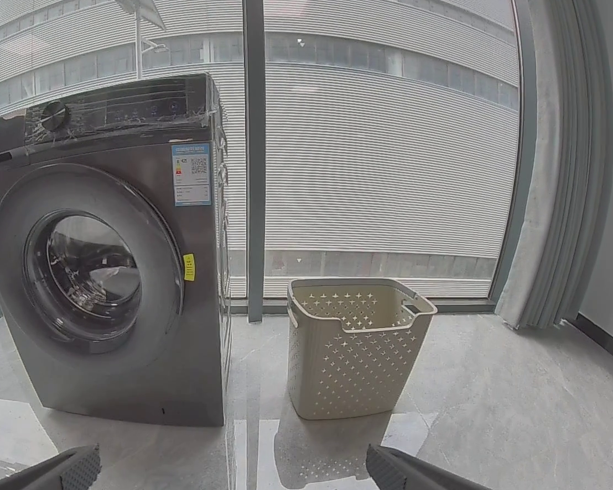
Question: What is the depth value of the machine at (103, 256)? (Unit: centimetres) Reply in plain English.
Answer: The machine at (103, 256) appears at a camera distance of 52.8 cm.

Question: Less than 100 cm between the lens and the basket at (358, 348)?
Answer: yes

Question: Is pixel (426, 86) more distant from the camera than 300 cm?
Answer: no

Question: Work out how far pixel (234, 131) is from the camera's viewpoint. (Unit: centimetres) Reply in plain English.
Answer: Pixel (234, 131) appears at a camera distance of 116.8 cm.

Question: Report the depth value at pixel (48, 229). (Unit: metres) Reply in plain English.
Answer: The estimated depth of pixel (48, 229) from the camera is 0.455 m.

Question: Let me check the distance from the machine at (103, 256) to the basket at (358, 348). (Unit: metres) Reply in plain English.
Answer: The basket at (358, 348) lies at a distance from the machine at (103, 256) of about 0.640 m.

